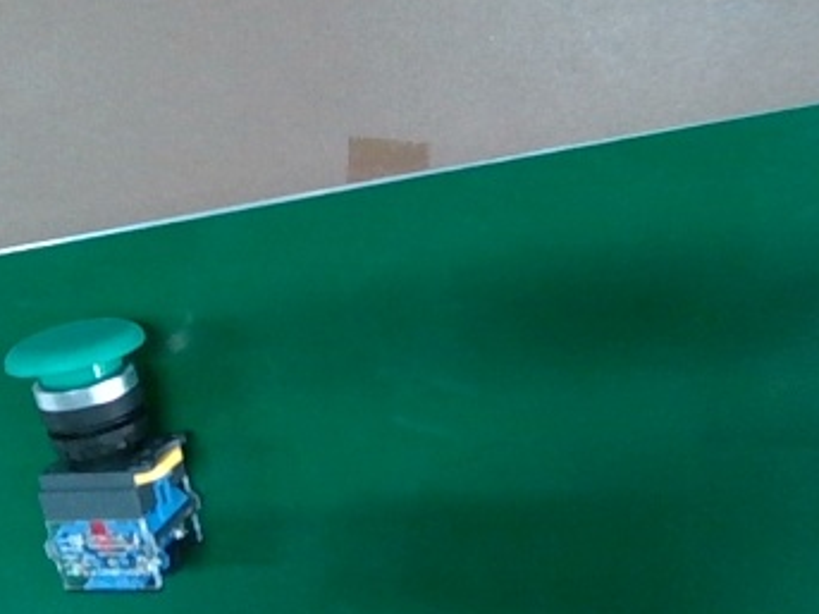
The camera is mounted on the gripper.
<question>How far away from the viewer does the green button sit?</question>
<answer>about 0.261 m</answer>
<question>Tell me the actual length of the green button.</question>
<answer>about 0.039 m</answer>
